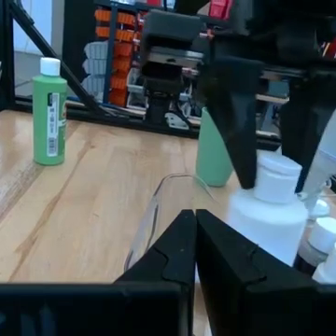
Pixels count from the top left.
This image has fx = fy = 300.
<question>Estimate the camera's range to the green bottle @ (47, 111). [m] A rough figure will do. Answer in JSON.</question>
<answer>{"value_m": 0.45}</answer>
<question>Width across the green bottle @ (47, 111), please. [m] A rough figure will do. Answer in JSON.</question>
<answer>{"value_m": 0.05}</answer>
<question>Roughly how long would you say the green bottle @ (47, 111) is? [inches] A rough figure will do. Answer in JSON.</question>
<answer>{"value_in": 6}</answer>
